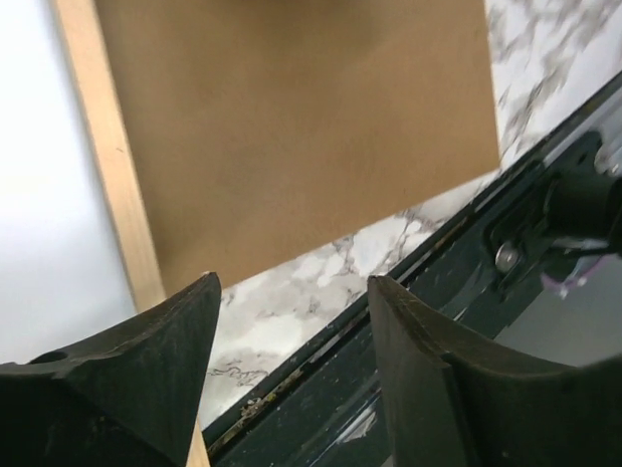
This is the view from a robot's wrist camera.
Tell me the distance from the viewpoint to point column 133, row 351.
79 millimetres

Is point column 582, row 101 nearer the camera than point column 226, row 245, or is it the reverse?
Point column 226, row 245

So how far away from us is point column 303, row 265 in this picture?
274 millimetres

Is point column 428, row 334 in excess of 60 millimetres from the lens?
Yes

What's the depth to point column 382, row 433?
333 millimetres

